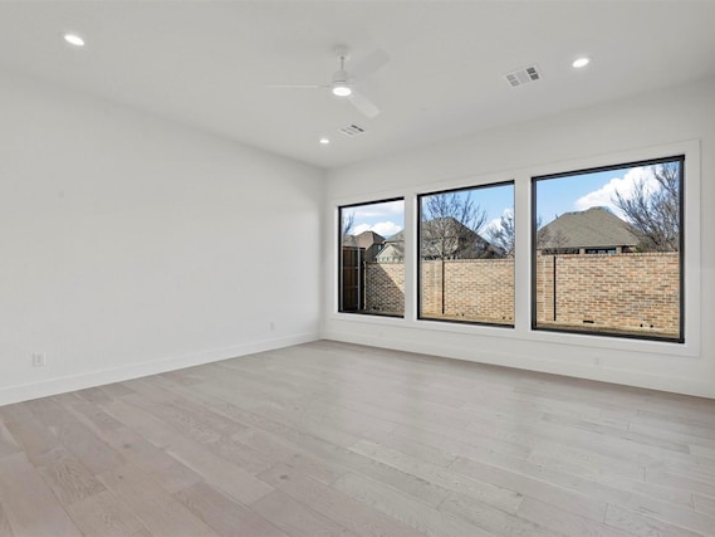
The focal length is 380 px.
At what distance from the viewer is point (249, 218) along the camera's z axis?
5.61 metres

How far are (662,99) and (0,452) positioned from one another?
6312 millimetres

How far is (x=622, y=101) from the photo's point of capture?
13.0ft

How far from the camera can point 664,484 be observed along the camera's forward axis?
6.90 ft

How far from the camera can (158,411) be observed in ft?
10.8

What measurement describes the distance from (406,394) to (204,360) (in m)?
2.81

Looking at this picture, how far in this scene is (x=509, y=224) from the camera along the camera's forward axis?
4.93 metres

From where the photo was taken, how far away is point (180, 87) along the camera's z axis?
3.85m

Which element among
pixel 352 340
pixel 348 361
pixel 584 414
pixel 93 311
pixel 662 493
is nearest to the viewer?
pixel 662 493

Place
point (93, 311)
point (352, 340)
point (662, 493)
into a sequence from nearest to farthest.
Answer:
1. point (662, 493)
2. point (93, 311)
3. point (352, 340)

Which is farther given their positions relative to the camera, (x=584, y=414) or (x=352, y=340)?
(x=352, y=340)

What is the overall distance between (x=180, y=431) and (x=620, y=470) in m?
2.98

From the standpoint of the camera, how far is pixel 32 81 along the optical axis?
3.70 m

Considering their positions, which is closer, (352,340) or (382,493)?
(382,493)

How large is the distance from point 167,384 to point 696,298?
5384mm

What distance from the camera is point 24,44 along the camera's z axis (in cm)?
316

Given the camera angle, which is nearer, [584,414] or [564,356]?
[584,414]

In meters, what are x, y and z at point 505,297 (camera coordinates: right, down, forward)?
(1.93, 0.38, 4.90)

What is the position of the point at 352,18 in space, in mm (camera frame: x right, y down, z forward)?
(-35, -1826, 2777)

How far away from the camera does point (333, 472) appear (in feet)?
7.51

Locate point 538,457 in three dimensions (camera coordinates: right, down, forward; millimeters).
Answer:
(1171, 1218, 2429)

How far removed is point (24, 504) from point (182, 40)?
10.7ft

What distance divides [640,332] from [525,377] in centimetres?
127
